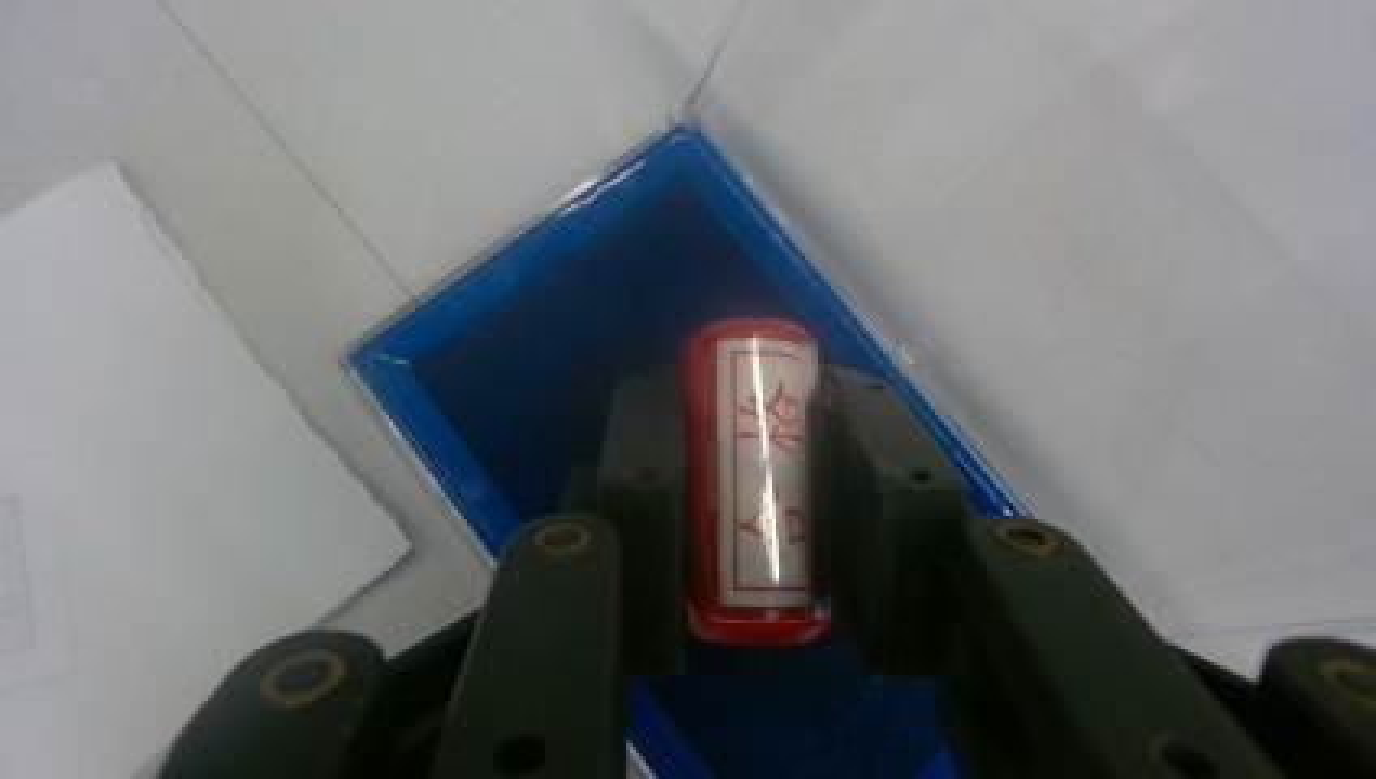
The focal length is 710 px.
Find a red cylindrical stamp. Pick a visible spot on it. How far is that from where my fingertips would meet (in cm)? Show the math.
Where the fingertips would meet: pixel (742, 443), depth ≈ 11.2 cm
Red cylindrical stamp: pixel (748, 361), depth ≈ 9.6 cm
Forward = object depth - fingertip depth = 9.6 - 11.2 = -1.6 cm
Right of the fingertips ≈ 0.0 cm
Down from the fingertips ≈ -1.2 cm
Total distance = √(forward² + right² + down²) = √((-1.6)² + 0.0² + (-1.2)²) = 2.0 cm
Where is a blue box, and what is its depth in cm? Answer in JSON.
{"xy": [660, 254], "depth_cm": 13.9}
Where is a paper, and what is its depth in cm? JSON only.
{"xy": [193, 527], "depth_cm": 13.7}
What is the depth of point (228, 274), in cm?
14.8
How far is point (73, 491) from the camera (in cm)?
13.7
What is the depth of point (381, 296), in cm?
14.9
